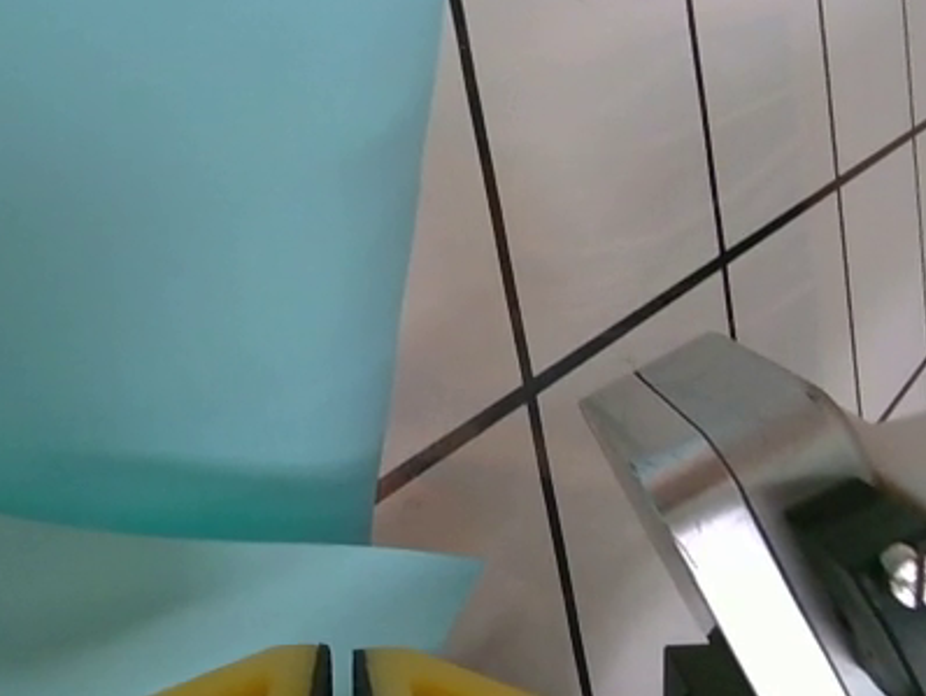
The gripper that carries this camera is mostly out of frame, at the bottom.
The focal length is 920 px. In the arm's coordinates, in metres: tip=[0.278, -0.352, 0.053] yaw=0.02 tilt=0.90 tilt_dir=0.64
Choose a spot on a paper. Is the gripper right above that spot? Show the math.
Paper: at (103, 208)
Where the gripper would land: (117, 609)
Offset right in the picture ≈ -0.002 m
Offset up in the picture ≈ 0.053 m
Picture right, in the arm's axes = (cos(yaw), sin(yaw)) = (cos(0.02), sin(0.02)) = (1.000, 0.020)
Picture up, in the arm's axes = (-sin(yaw), cos(yaw)) = (-0.020, 1.000)
Move = offset right * picture right + offset up * picture up = -0.002 * (1.000, 0.020) + 0.053 * (-0.020, 1.000) = (-0.003, 0.053) m
Target = tip + move = (0.278, -0.352) + (-0.003, 0.053) = (0.275, -0.299) m
Length of the move = sqrt((-0.003)^2 + 0.053^2) = 0.053 m
Lined up (within 0.02 m)? 0.053 >= 0.02, so no
